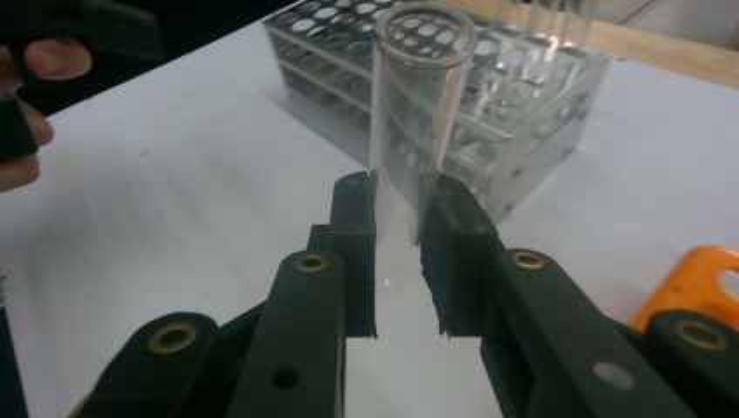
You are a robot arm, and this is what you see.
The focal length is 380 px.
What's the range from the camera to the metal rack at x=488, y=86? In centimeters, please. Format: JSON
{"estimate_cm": 21.7}
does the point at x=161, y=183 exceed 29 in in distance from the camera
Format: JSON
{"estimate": false}
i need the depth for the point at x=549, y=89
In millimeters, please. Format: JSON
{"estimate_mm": 207}
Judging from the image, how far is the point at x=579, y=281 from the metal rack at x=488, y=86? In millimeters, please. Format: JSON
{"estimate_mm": 121}
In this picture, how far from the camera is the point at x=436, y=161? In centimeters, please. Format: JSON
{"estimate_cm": 7.7}
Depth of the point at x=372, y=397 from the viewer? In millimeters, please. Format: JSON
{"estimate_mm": 187}
